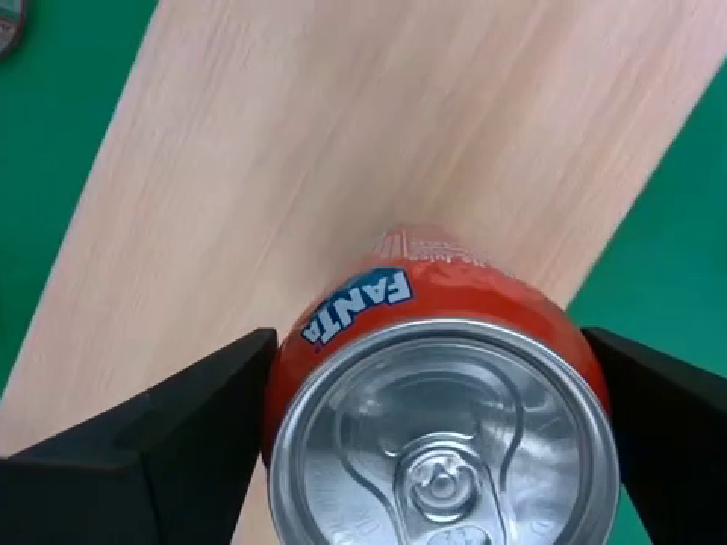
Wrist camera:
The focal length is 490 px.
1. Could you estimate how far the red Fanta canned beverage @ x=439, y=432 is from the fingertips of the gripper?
~1.3 in
